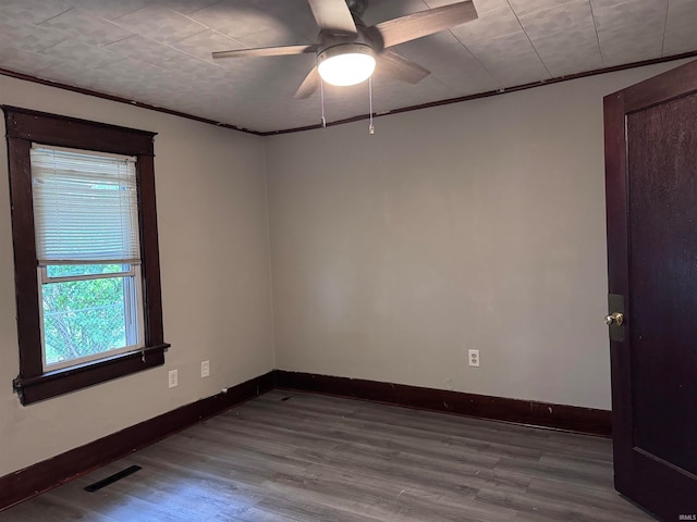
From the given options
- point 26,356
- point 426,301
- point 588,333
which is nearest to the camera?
point 26,356

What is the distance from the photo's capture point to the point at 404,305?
3.78 m

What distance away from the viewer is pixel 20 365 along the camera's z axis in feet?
8.57

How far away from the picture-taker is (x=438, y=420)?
349cm

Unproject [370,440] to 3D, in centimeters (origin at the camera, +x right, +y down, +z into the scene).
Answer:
(15, 118, 319)

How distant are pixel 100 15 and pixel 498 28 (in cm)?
176

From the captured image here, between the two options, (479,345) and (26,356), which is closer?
(26,356)

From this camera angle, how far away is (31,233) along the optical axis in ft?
8.73

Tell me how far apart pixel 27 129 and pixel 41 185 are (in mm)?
304

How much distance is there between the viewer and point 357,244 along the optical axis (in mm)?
3979

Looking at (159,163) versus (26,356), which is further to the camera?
(159,163)

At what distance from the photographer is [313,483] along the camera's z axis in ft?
8.70

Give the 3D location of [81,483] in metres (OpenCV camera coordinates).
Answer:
(-1.52, 1.26, 2.75)

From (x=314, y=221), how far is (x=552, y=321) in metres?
2.05

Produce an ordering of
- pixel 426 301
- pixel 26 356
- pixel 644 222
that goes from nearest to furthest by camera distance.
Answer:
pixel 644 222
pixel 26 356
pixel 426 301

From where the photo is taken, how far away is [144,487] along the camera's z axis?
8.75 feet

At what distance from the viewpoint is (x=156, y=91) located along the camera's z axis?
303 cm

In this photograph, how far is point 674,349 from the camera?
6.95ft

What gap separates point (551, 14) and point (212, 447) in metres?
3.10

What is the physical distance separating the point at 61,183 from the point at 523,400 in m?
3.25

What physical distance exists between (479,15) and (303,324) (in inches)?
113

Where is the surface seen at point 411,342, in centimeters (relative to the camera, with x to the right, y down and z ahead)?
(49, 63, 377)

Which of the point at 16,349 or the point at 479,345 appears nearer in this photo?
the point at 16,349
